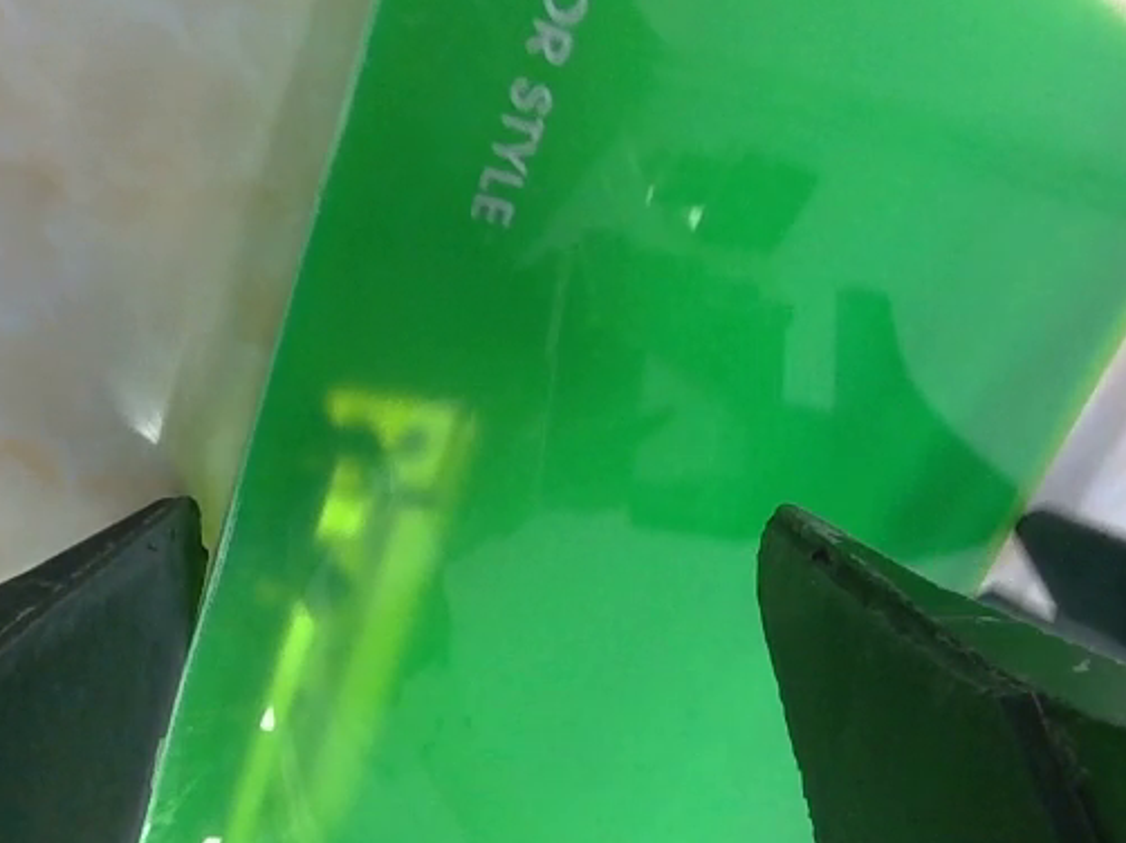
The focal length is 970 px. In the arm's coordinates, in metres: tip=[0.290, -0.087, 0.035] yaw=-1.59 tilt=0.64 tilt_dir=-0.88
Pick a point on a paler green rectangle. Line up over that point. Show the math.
Paler green rectangle: pixel (772, 173)
Going straight down, the gripper lands at: (402, 461)
Offset right in the image: about 0.076 m
Offset up in the image: about 0.041 m
Image right, in the arm's axes = (cos(yaw), sin(yaw)) = (cos(-1.59), sin(-1.59)) = (-0.019, -1.000)
Image up, in the arm's axes = (-sin(yaw), cos(yaw)) = (1.000, -0.019)
Move = offset right * image right + offset up * image up = 0.076 * (-0.019, -1.000) + 0.041 * (1.000, -0.019) = (0.040, -0.077) m
New position = tip + move = (0.290, -0.087) + (0.040, -0.077) = (0.330, -0.164) m
Length of the move = sqrt(0.040^2 + (-0.077)^2) = 0.087 m
Already lined up (within 0.02 m)? 0.087 >= 0.02, so no
